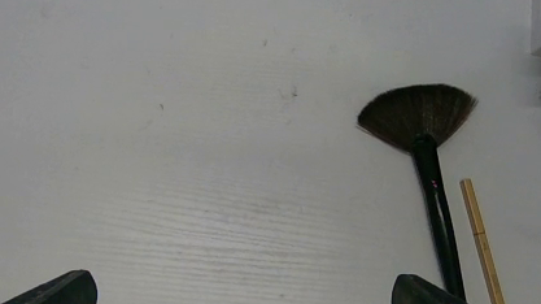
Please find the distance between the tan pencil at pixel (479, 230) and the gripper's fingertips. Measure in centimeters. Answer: 26.0 centimeters
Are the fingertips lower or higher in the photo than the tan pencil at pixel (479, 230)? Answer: lower
